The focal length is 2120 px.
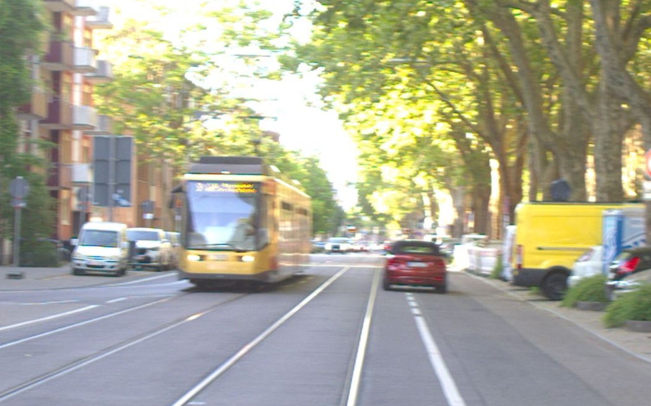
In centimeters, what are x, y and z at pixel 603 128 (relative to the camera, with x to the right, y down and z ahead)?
(881, -235, 6796)

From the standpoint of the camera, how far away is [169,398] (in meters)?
19.3

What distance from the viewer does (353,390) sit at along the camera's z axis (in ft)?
69.0

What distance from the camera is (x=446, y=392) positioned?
20921 mm

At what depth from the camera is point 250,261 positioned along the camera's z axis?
53347 millimetres

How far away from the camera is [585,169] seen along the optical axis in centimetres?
6776

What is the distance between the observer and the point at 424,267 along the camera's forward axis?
57.8 metres

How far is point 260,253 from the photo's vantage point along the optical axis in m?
53.5

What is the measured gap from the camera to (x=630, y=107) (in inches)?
2284

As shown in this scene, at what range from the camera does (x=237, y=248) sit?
53.5 meters
